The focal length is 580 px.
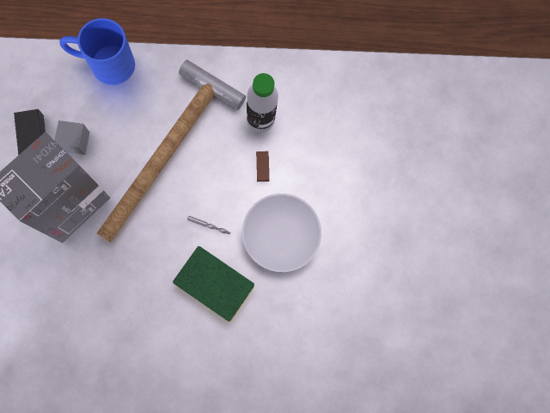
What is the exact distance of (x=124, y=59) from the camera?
882 millimetres

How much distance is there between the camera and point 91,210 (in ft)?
2.844

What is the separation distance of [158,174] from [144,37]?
1087 millimetres

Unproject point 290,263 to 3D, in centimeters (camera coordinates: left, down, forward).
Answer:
(-2.2, 8.5, 87.2)

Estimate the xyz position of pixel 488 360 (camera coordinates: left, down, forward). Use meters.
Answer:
(-0.318, 0.230, 0.871)

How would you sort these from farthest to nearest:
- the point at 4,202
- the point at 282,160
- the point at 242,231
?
the point at 282,160 → the point at 242,231 → the point at 4,202

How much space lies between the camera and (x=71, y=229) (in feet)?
2.823

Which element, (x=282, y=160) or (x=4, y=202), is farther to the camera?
(x=282, y=160)

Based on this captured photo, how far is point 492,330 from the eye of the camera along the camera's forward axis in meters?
0.881

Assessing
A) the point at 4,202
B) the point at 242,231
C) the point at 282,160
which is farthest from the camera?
the point at 282,160

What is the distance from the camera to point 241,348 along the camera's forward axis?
855 mm

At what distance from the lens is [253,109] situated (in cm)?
84.7

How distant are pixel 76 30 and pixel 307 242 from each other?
1.306 meters

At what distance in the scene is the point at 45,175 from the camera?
717 millimetres

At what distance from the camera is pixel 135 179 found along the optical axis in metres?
0.881

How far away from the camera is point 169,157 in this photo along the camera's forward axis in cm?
89.4

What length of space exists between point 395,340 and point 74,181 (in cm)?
50.9

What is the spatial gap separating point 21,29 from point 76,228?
121.8cm

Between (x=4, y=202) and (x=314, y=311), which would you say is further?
(x=314, y=311)

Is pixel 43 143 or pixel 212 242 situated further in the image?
pixel 212 242

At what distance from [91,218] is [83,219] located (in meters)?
0.016

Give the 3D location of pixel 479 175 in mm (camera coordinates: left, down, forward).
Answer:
(-327, -49, 933)

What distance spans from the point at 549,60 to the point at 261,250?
22.98 inches
